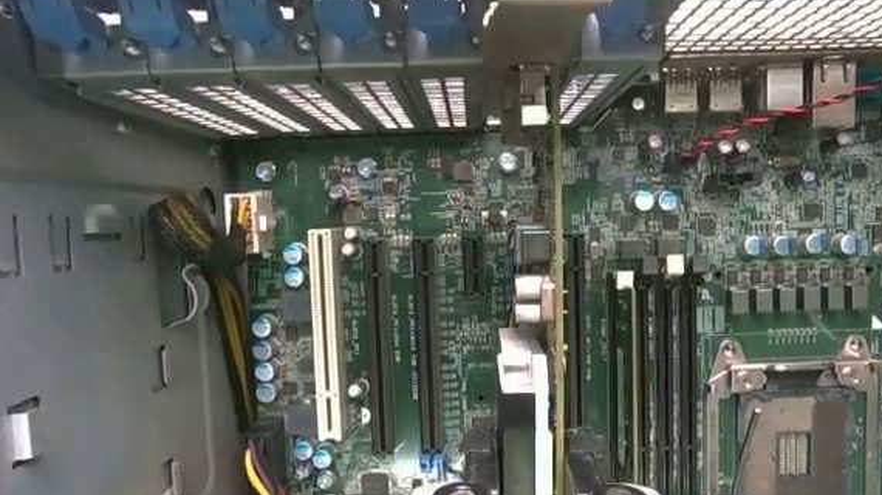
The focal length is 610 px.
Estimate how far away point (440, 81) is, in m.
0.17
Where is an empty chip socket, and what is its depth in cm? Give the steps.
Pixel: (789, 441)
Edges: (705, 430), (877, 427)
Size in pixels = √((877 - 705)² + (430 - 427)²) = 172 px
Physical size ≈ 7.7 cm
Depth = focal length × physical size / size in pixels = 610 × 7.7 / 172 = 27.3 cm
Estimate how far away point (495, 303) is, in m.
0.26
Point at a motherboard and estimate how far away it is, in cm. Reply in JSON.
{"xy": [466, 192], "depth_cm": 25.4}
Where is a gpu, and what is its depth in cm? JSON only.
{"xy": [537, 395], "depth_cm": 13.0}
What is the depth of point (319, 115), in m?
0.21
